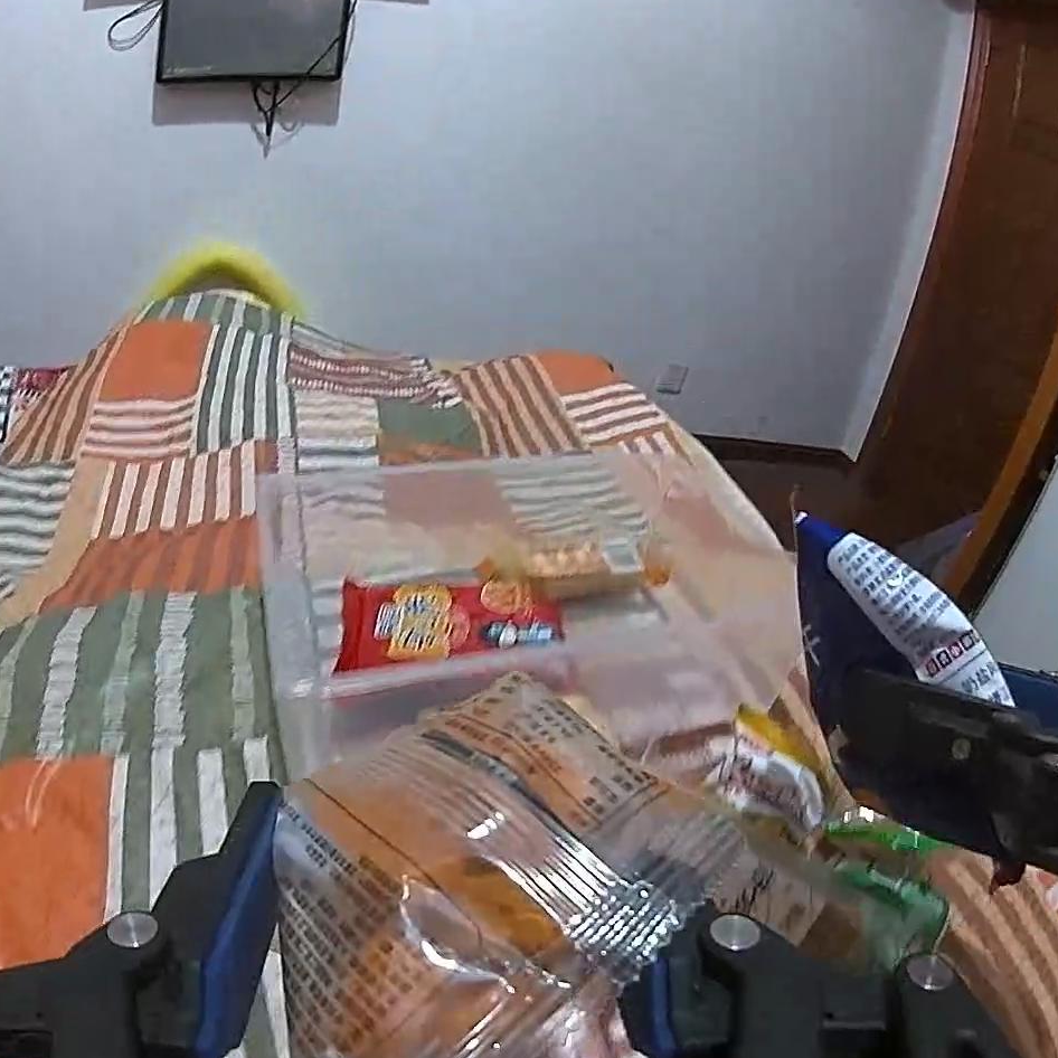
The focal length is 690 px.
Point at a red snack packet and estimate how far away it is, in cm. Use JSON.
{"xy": [436, 623], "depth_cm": 33.6}
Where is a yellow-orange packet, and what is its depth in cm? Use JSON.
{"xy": [572, 566], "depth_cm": 38.3}
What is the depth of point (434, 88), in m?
1.193
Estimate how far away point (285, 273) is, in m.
1.427
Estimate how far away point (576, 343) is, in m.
1.733
